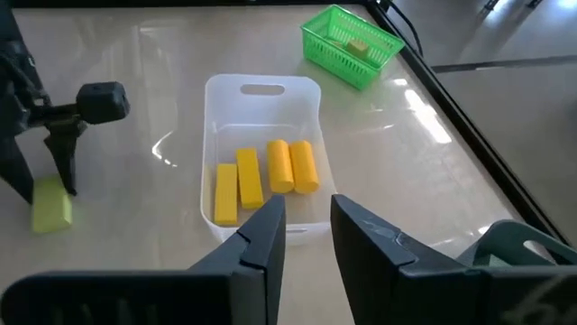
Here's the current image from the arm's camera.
The yellow cylinder block at (305,175) doesn't move. Which way, right or left, does the light green block at (50,206) need to travel in the image to reach it?
[1] right
[2] left
[1] right
I need to know whether the yellow cylinder block at (305,175) is too wide for fingers that open to 4.9 centimeters. Is it?
[1] No
[2] Yes
[1] No
